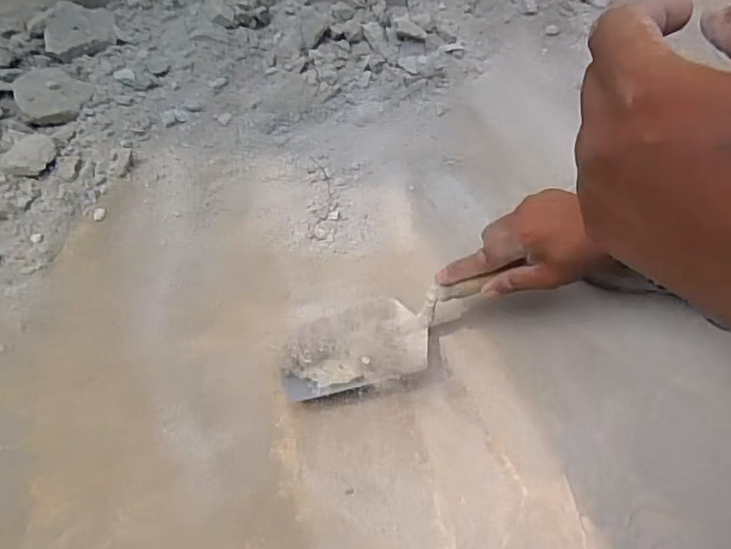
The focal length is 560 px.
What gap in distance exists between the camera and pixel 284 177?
0.666 meters

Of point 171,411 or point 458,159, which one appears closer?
point 171,411

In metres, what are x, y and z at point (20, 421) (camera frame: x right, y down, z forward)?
(-0.309, 0.132, 0.511)

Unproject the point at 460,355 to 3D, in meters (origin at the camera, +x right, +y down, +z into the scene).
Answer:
(0.094, 0.079, 0.550)

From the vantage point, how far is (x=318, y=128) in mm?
708

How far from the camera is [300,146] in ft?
2.271

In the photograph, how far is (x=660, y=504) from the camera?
477 mm

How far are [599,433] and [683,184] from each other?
1.288 feet

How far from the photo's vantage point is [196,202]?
640 millimetres

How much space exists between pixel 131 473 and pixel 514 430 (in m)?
0.341

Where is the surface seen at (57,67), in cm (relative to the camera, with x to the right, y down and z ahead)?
(-39.0, -26.1, 72.3)

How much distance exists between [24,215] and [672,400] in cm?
69.0

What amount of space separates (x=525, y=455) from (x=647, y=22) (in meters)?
0.400

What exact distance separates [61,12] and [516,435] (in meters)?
0.786

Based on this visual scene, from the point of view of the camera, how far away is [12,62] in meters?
0.746

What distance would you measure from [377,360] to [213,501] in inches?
7.14

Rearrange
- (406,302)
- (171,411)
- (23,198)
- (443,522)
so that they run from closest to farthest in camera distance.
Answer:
1. (443,522)
2. (171,411)
3. (406,302)
4. (23,198)

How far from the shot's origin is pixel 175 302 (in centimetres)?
57.3

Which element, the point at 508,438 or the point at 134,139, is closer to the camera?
the point at 508,438

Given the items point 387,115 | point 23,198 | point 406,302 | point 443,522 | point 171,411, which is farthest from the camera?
point 387,115

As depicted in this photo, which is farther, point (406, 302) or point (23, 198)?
point (23, 198)

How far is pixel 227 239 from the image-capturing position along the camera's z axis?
0.614m

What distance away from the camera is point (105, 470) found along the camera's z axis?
49.0 cm
